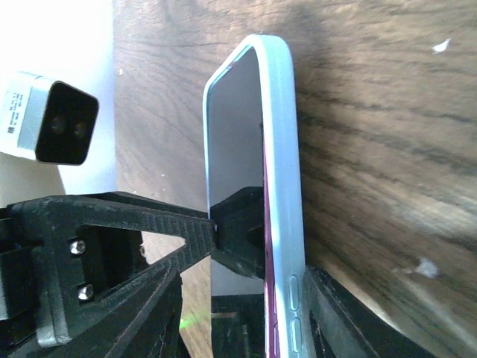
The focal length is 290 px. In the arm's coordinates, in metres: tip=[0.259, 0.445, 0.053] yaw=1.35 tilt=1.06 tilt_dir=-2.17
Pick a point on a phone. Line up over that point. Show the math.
Phone: pixel (249, 93)
Where the gripper would land: (263, 278)
Gap right in the image ~ -0.012 m
Gap up in the image ~ 0.064 m
Image right, in the arm's axes = (cos(yaw), sin(yaw)) = (cos(1.35), sin(1.35)) = (0.219, 0.976)
Image up, in the arm's axes = (-sin(yaw), cos(yaw)) = (-0.976, 0.219)
Move = gap right * image right + gap up * image up = -0.012 * (0.219, 0.976) + 0.064 * (-0.976, 0.219) = (-0.065, 0.002) m
Goal = tip + move = (0.259, 0.445) + (-0.065, 0.002) = (0.194, 0.447) m
Distance to move = sqrt((-0.065)**2 + 0.002**2) = 0.065 m
Lined up to begin with (within 0.02 m)? 0.065 >= 0.02, so no
